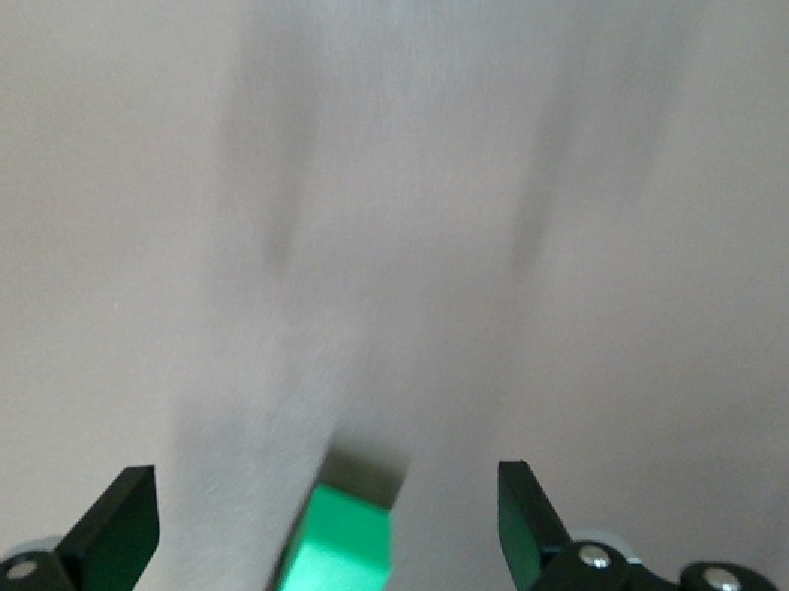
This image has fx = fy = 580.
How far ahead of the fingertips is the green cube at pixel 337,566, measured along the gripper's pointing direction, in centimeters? 3.9 cm
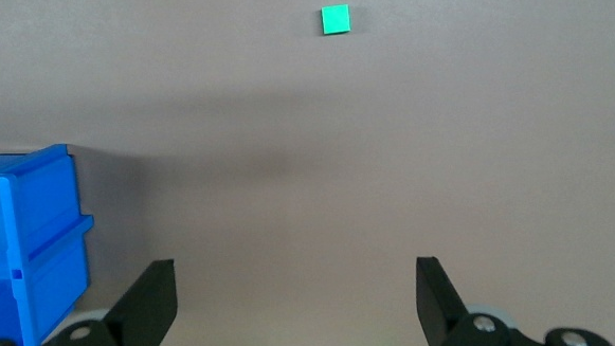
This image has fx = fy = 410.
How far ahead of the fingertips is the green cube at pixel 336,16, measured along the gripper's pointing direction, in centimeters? 40.0 cm
